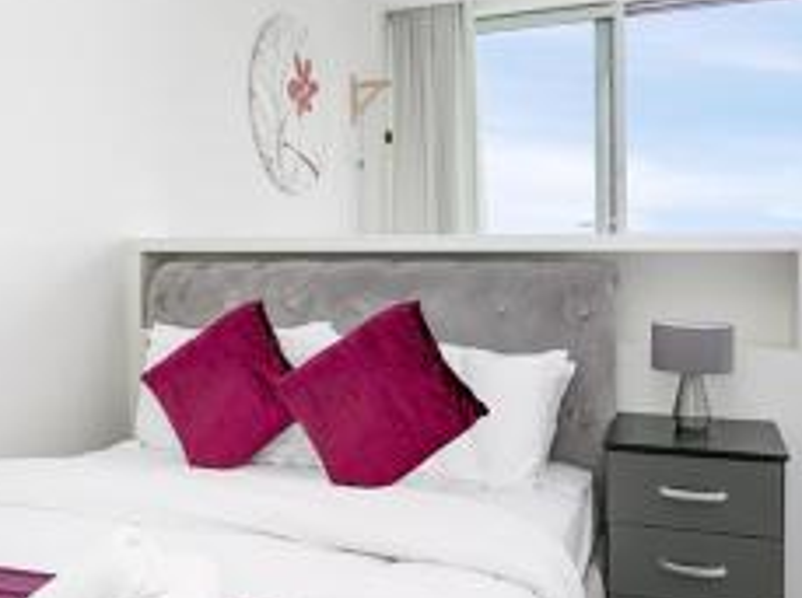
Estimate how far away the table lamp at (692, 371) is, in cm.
231.6
